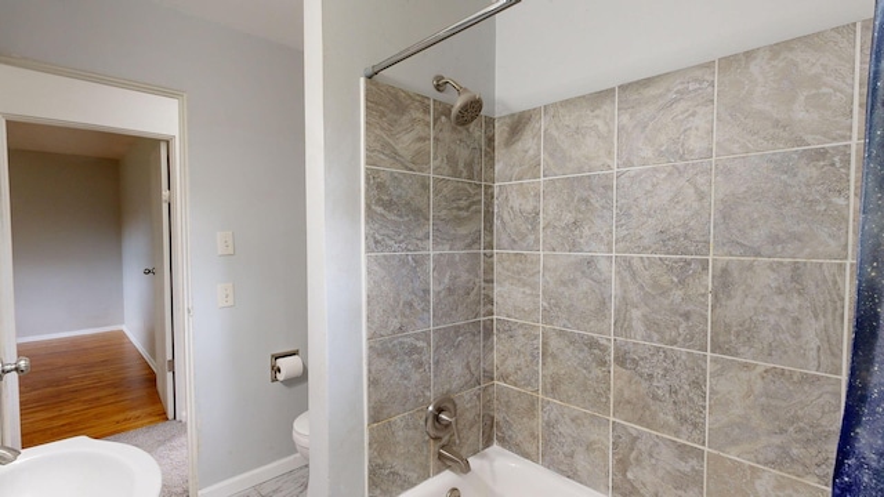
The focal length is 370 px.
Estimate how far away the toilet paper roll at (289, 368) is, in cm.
207.2
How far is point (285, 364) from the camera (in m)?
2.08
